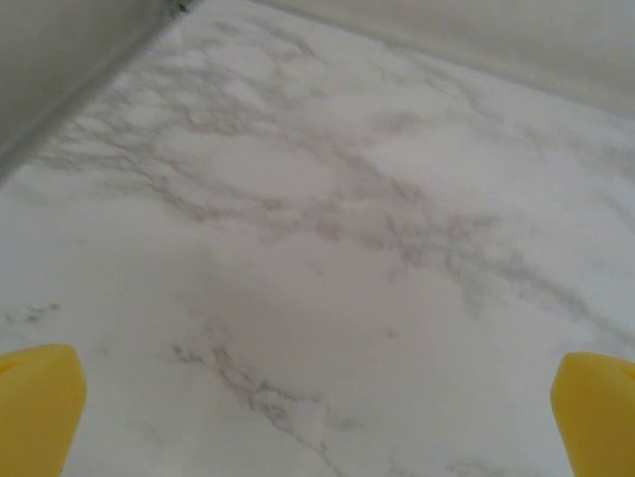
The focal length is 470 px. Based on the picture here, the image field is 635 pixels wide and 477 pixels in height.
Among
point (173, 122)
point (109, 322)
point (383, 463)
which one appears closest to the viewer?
point (383, 463)

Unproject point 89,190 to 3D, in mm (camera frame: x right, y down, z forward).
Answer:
(-136, -29, 276)

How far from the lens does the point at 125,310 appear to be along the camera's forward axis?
9.23 inches

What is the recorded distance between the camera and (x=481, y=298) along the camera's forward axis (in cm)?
26.9

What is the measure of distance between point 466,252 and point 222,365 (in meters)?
0.159

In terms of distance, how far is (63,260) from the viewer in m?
0.246

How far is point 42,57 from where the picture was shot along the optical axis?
35.1 cm

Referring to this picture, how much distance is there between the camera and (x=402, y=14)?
0.437m

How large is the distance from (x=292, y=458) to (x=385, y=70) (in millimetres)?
311

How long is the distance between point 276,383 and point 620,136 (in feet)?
1.139

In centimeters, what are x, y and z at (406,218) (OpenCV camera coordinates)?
(5.7, -1.3, 29.7)

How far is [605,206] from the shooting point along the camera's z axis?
0.329m

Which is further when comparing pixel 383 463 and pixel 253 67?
pixel 253 67

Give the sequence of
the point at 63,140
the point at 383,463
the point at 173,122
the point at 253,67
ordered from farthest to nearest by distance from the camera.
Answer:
the point at 253,67
the point at 173,122
the point at 63,140
the point at 383,463

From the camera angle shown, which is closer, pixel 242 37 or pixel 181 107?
pixel 181 107

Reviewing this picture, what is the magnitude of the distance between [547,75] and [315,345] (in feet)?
1.174

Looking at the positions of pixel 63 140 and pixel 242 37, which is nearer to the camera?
pixel 63 140

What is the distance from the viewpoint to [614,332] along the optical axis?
0.267 meters

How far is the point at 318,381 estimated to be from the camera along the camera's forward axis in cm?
22.7

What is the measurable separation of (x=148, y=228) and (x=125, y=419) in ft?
0.347

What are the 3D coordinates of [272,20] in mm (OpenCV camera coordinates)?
(-41, -196, 416)

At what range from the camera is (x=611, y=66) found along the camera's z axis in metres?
0.413

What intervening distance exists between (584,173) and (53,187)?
0.365 metres
